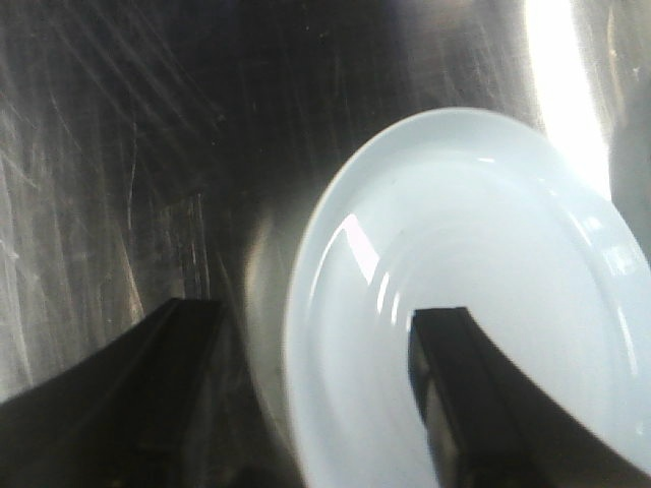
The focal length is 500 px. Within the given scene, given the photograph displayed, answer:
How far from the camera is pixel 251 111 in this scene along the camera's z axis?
0.703 ft

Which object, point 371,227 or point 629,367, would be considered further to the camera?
point 629,367

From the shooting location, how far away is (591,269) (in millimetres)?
246

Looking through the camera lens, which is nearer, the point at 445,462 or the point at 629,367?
the point at 445,462

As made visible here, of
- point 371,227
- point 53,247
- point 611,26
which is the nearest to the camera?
point 53,247

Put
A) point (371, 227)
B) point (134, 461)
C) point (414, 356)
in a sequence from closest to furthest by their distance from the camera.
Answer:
point (134, 461)
point (414, 356)
point (371, 227)

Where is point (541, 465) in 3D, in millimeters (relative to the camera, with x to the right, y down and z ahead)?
(30, 32, 67)

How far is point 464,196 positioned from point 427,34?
82 millimetres

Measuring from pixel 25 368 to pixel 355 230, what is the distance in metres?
0.132

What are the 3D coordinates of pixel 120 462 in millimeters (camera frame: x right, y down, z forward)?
(-24, 31, 65)

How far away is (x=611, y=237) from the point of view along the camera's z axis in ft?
0.816

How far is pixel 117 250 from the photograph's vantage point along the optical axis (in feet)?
0.626

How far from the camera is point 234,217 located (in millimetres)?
204

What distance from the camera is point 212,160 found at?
0.206 meters

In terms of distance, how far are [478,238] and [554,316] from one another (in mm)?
51

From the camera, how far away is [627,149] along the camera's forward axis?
265 millimetres

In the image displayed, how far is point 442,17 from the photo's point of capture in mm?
253

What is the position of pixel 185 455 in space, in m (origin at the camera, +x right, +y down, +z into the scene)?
(-0.018, 0.035, 0.075)

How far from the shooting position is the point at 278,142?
215 mm

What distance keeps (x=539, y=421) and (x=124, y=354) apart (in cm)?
6.8

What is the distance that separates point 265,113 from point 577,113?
16.3 cm

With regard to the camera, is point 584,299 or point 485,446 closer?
point 485,446

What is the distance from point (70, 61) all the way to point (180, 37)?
0.044 metres
